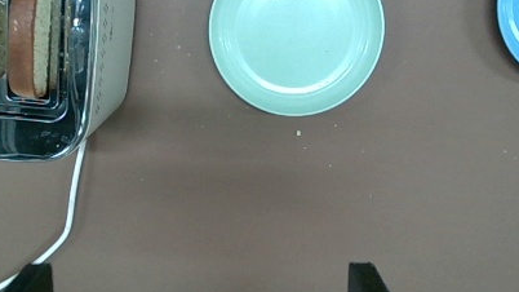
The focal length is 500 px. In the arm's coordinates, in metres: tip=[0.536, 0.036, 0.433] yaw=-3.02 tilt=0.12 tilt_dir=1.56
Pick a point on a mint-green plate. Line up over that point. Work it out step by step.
Mint-green plate: pixel (297, 17)
Where the gripper would land: (230, 62)
Offset right in the picture ≈ 0.079 m
Offset up in the picture ≈ 0.051 m
Picture right, in the arm's axes = (cos(yaw), sin(yaw)) = (cos(-3.02), sin(-3.02)) = (-0.993, -0.121)
Picture up, in the arm's axes = (-sin(yaw), cos(yaw)) = (0.121, -0.993)
Move = offset right × picture right + offset up × picture up = 0.079 × (-0.993, -0.121) + 0.051 × (0.121, -0.993) = (-0.072, -0.060) m
New position = tip + move = (0.536, 0.036) + (-0.072, -0.060) = (0.464, -0.024) m
Length of the move = √((-0.072)² + (-0.060)²) = 0.094 m
Lined up before moving (within 0.02 m)? 0.094 ≥ 0.02, so no
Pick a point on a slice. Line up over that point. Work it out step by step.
Slice: pixel (30, 8)
Where the gripper would land: (230, 62)
Offset right in the picture ≈ -0.142 m
Offset up in the picture ≈ 0.077 m
Picture right, in the arm's axes = (cos(yaw), sin(yaw)) = (cos(-3.02), sin(-3.02)) = (-0.993, -0.121)
Picture up, in the arm's axes = (-sin(yaw), cos(yaw)) = (0.121, -0.993)
Move = offset right × picture right + offset up × picture up = -0.142 × (-0.993, -0.121) + 0.077 × (0.121, -0.993) = (0.150, -0.059) m
New position = tip + move = (0.536, 0.036) + (0.150, -0.059) = (0.686, -0.023) m
Length of the move = √(0.150² + (-0.059)²) = 0.161 m
Lined up before moving (within 0.02 m)? 0.161 ≥ 0.02, so no
